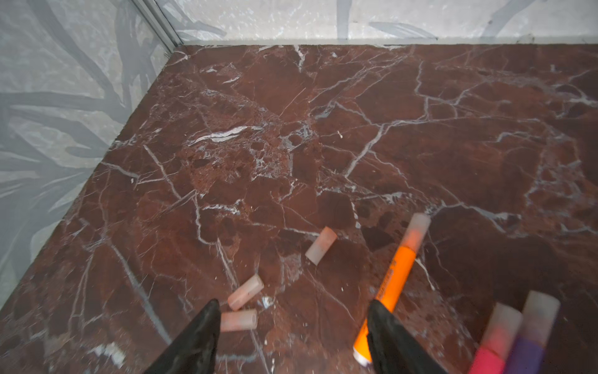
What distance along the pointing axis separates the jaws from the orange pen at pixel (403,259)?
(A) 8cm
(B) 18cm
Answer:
(A)
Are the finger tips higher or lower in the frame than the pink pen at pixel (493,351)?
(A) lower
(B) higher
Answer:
(B)
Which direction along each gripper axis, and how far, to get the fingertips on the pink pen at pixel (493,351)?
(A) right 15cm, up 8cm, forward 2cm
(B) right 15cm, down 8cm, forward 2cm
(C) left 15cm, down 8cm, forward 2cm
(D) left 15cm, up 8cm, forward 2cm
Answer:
(B)
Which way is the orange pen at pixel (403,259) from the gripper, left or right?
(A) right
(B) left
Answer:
(A)
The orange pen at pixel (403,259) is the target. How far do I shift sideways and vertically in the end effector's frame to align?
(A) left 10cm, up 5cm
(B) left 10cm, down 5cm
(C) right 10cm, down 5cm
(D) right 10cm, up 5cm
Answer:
(C)
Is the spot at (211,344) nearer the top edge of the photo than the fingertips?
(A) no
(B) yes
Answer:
(A)
